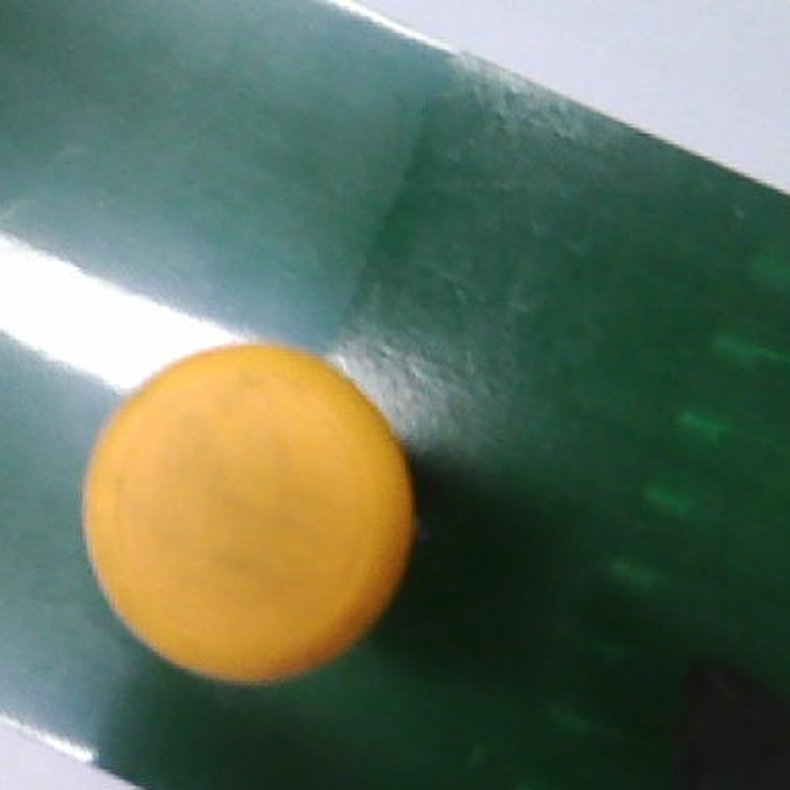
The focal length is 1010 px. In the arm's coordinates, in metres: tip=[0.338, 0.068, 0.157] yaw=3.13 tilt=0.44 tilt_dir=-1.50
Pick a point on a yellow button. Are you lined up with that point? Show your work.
Yellow button: at (247, 515)
Going straight down, the gripper lands at: (365, 674)
Error right in the image ≈ -0.011 m
Error up in the image ≈ 0.027 m
Image right, in the arm's axes = (cos(yaw), sin(yaw)) = (cos(3.13), sin(3.13)) = (-1.000, 0.012)
Image up, in the arm's axes = (-sin(yaw), cos(yaw)) = (-0.012, -1.000)
Move = error right · image right + error up · image up = -0.011 · (-1.000, 0.012) + 0.027 · (-0.012, -1.000) = (0.011, -0.027) m
Target = tip + move = (0.338, 0.068) + (0.011, -0.027) = (0.349, 0.041) m
Distance to move = √(0.011² + (-0.027)²) = 0.029 m
Lined up (within 0.02 m)? 0.029 ≥ 0.02, so no
